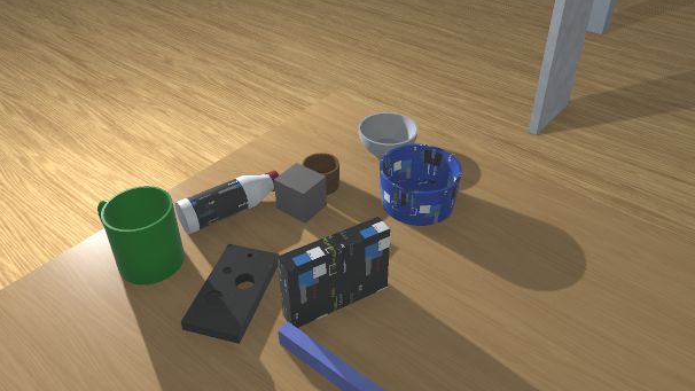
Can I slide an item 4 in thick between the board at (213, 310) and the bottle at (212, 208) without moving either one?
no
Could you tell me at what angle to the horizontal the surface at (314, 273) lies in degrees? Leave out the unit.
90
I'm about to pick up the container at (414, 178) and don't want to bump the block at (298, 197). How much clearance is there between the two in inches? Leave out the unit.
3
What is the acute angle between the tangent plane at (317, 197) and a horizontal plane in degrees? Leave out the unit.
90
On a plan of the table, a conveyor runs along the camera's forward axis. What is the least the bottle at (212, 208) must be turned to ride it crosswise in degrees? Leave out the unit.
35
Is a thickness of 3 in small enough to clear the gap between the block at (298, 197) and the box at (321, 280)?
yes
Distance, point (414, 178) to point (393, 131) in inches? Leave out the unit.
5
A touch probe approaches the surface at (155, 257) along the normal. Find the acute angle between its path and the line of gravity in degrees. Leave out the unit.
90
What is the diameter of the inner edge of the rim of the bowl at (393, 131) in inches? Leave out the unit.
4
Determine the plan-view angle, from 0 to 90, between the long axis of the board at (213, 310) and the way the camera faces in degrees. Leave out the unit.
15
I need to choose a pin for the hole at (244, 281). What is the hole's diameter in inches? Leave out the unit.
1
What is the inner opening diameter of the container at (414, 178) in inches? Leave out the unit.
4
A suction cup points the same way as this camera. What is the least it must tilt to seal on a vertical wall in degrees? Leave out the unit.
40
